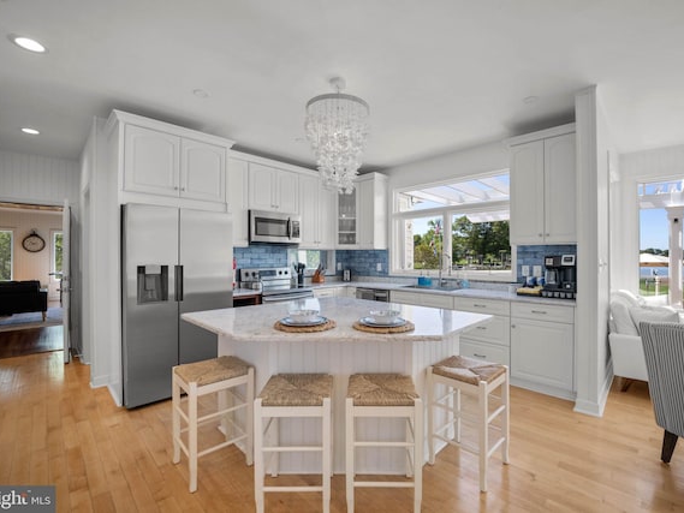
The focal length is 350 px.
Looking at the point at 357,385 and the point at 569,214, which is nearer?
the point at 357,385

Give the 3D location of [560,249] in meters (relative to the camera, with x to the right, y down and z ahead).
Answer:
(2.36, -0.08, 3.64)

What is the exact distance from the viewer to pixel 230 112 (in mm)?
3306

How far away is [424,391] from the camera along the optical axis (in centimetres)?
211

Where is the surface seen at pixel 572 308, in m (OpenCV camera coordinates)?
(2.03, 0.45, 2.96)

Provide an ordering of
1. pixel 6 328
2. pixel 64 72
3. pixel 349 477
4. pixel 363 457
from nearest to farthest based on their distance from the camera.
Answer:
pixel 349 477 → pixel 363 457 → pixel 64 72 → pixel 6 328

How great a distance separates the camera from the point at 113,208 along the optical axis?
3.25 m

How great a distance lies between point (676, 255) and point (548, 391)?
103 inches

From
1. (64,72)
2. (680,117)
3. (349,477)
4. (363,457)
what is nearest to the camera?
(349,477)

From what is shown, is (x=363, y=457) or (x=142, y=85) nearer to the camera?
(x=363, y=457)

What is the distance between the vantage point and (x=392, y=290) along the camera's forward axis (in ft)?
14.5

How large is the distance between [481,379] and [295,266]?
3.61 meters

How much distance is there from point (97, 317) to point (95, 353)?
351 mm

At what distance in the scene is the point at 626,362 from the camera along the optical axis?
120 inches

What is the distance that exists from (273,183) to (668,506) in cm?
440

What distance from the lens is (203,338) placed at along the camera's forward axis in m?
3.38

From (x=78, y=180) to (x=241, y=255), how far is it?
2561 mm

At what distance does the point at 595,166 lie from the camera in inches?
105

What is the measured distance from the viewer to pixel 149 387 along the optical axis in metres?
3.07

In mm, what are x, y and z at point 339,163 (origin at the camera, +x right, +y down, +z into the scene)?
(-12, -642, 2413)

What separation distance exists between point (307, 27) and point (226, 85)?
1019mm

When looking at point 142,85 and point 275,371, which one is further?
point 142,85

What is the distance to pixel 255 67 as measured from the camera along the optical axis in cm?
254
